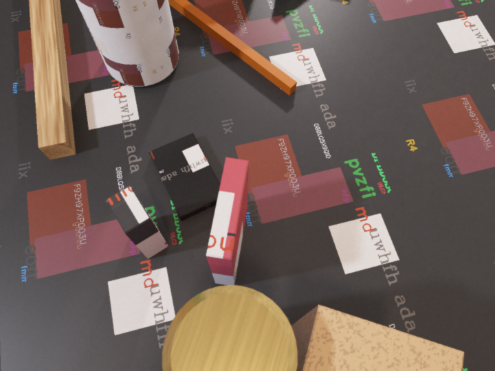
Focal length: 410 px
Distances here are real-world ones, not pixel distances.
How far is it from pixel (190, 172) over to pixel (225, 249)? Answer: ~11.5 cm
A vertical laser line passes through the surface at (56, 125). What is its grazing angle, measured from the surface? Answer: ~90°
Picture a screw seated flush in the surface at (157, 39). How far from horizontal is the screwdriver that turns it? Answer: ~0°
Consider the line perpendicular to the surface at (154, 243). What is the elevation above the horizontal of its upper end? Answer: ~0°
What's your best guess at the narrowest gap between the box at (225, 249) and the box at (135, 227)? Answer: ~4.0 cm
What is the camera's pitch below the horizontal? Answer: ~67°
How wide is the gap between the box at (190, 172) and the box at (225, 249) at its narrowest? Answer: ~0.6 cm
